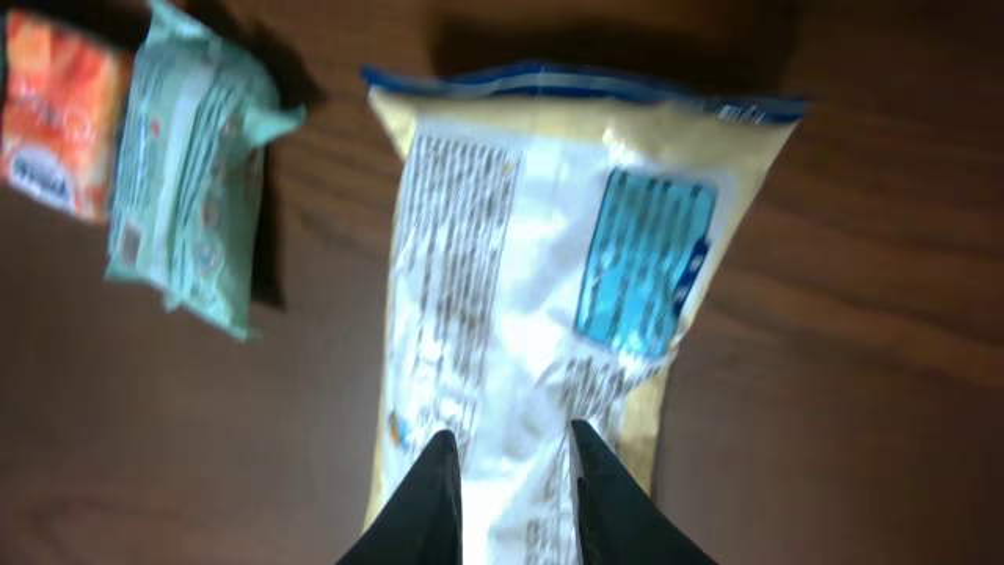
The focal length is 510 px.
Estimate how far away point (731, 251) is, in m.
0.195
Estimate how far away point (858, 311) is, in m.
0.190
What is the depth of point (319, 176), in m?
0.222
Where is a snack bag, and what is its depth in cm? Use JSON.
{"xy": [204, 118], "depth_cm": 18.9}
